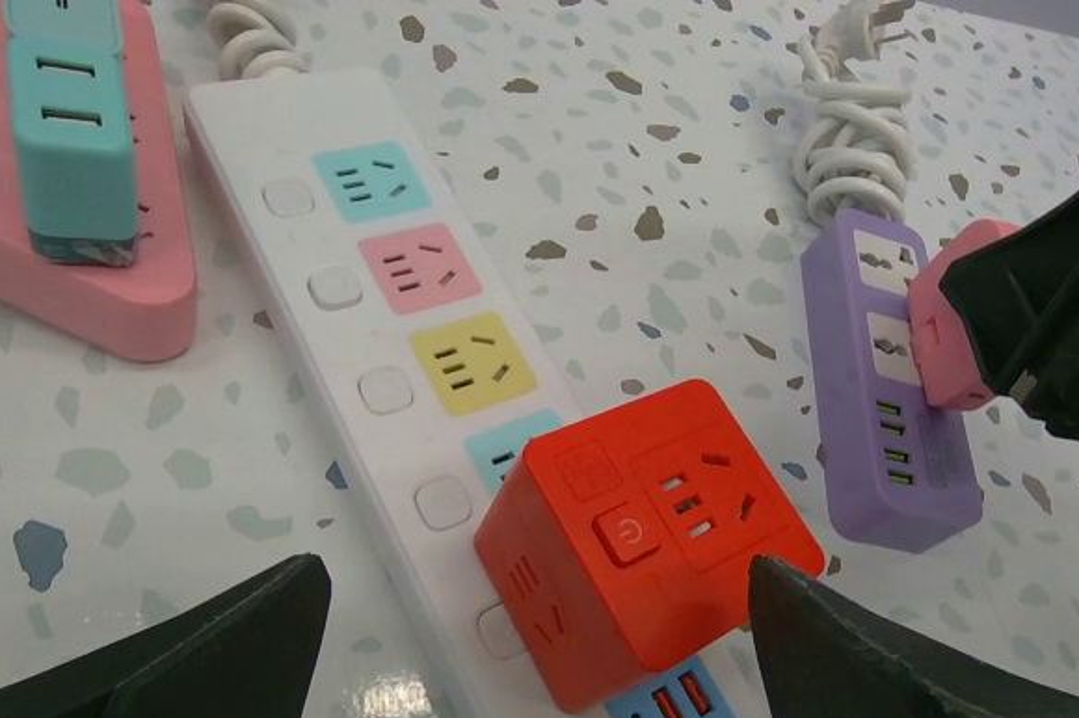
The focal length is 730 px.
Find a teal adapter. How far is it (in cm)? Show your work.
Position in the image: (69, 106)
Endpoints: (66, 43), (82, 262)
Size in the image = sqrt((82 - 66)^2 + (262 - 43)^2) = 220 px
Physical size: about 5.7 cm
Distance from the camera = focal length * physical size / size in the image = 730 * 5.7 / 220 = 18.9 cm
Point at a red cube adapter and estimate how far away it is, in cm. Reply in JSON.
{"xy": [627, 521], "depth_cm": 16.2}
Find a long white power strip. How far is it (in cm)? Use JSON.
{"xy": [421, 361], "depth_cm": 23.6}
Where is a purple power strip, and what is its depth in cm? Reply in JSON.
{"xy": [905, 491], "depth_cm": 27.5}
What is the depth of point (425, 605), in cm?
20.2
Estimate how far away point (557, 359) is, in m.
0.291
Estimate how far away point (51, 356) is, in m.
0.233
